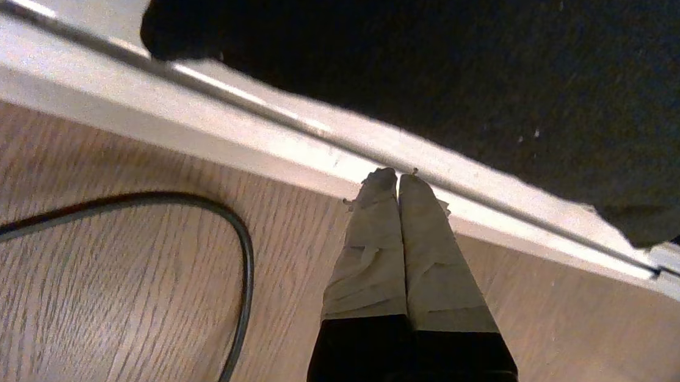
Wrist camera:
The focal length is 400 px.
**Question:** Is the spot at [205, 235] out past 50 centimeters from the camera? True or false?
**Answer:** False.

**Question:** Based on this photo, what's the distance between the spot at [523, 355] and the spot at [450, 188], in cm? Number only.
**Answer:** 49.4

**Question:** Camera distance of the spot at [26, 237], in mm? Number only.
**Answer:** 233

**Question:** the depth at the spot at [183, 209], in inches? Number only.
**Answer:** 10.8

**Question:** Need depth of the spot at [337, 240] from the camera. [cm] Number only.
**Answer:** 35.0

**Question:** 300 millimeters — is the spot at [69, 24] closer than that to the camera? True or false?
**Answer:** True.

